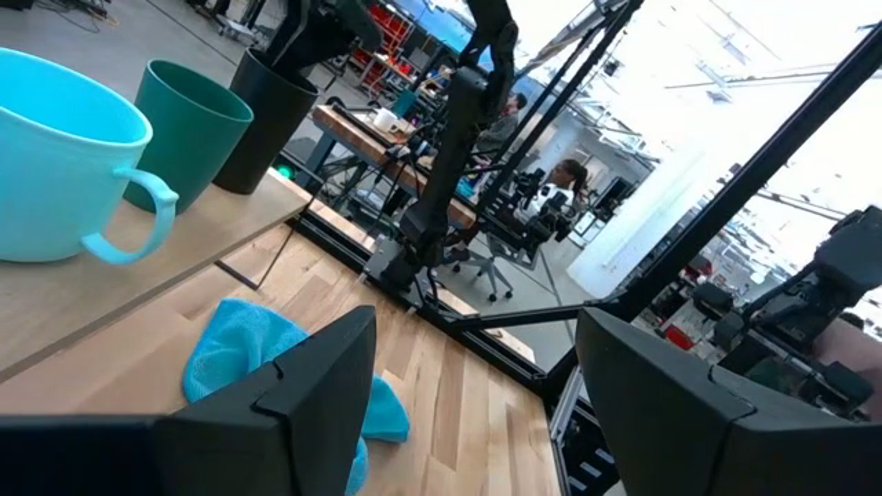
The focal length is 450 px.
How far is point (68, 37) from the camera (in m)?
2.831
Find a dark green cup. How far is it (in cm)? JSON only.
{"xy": [200, 117], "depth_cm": 31.6}
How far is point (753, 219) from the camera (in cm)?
501.3
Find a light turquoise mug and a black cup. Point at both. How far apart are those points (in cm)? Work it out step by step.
Light turquoise mug: pixel (72, 104), depth ~ 26.6 cm
Black cup: pixel (280, 97), depth ~ 41.9 cm
Gap across the image ~ 9.0 cm
Depth gap = 41.9 - 26.6 = 15.3 cm
Distance = sqrt(gap across the image**2 + depth gap**2) = sqrt(9.0**2 + 15.3**2) = 17.8 cm
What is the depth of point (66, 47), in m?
2.729
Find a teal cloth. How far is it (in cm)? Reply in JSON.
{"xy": [250, 335], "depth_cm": 47.8}
